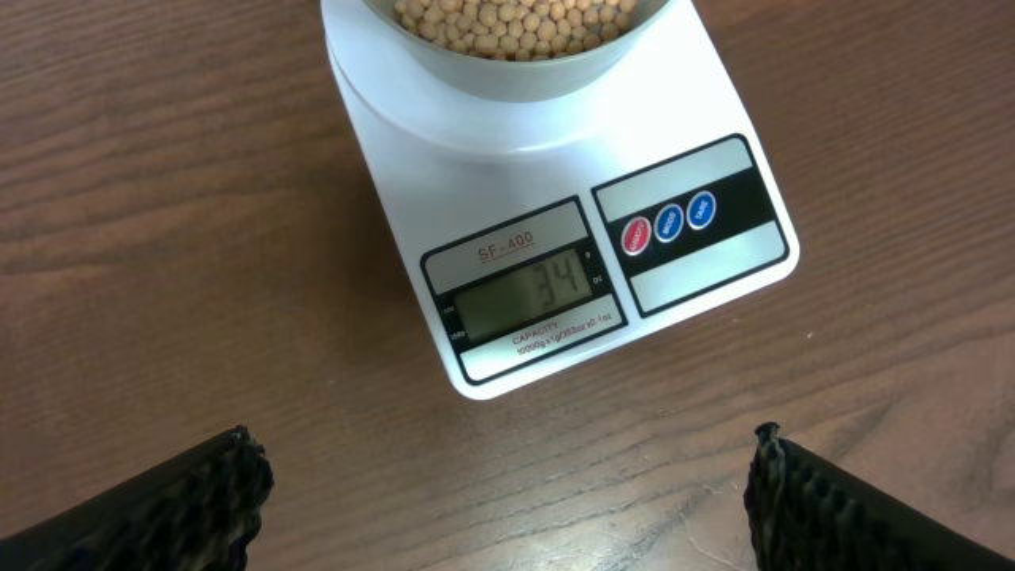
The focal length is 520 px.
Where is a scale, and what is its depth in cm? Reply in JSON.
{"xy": [587, 208], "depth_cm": 20.5}
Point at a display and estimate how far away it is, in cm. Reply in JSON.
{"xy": [544, 286], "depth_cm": 20.2}
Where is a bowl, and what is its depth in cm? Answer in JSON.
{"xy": [519, 81], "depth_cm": 16.1}
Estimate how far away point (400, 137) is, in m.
0.204
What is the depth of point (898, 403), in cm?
21.4
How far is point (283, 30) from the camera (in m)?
0.237
